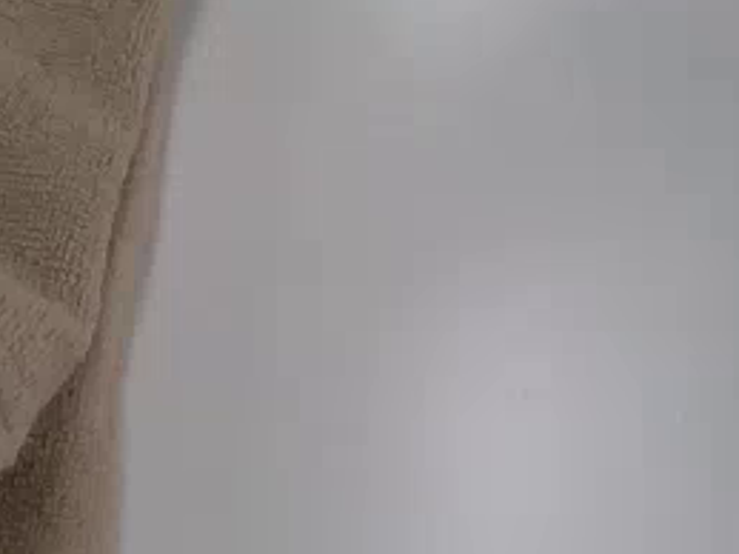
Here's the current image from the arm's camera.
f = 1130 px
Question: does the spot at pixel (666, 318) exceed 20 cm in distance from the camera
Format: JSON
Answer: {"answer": true}

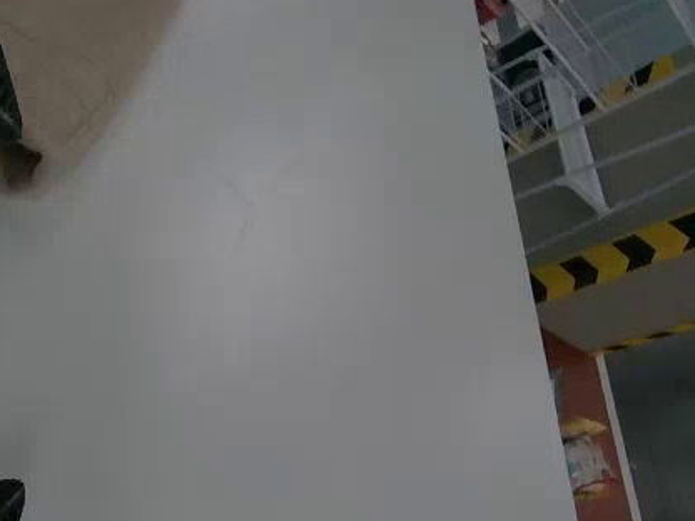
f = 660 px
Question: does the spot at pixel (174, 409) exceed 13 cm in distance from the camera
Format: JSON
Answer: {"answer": true}

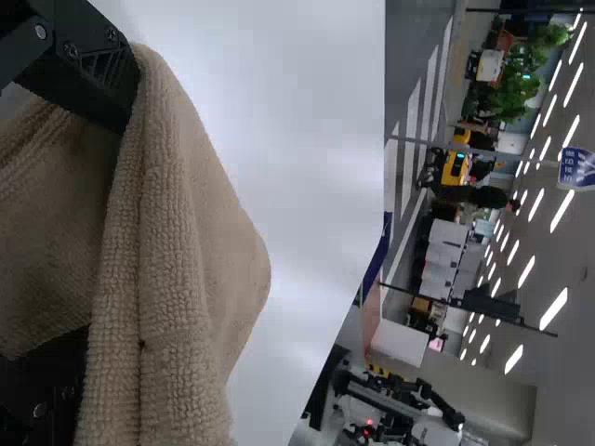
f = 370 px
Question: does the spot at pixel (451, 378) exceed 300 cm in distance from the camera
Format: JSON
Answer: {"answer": true}

